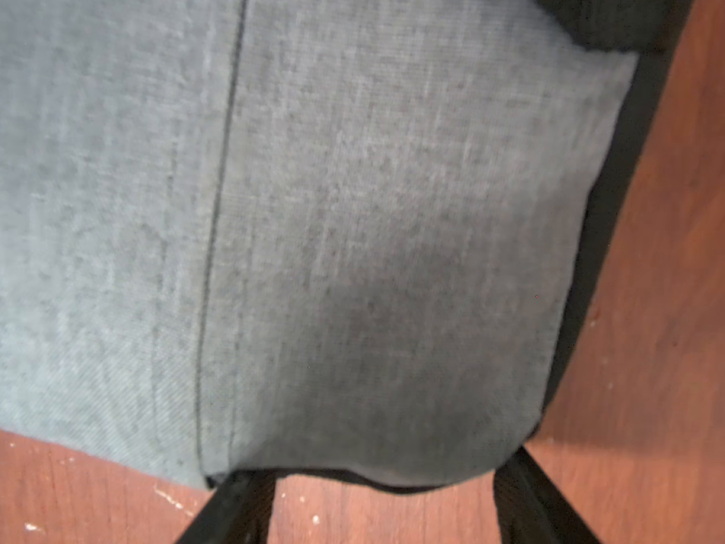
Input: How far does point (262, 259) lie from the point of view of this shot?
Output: It's 73 millimeters away.
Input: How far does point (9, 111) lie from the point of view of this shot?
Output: It's 73 millimeters away.
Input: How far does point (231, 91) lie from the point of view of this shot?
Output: It's 66 millimeters away.
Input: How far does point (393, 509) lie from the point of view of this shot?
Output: It's 125 millimeters away.
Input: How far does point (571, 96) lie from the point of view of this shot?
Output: It's 65 millimeters away.
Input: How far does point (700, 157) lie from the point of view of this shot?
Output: It's 87 millimeters away.
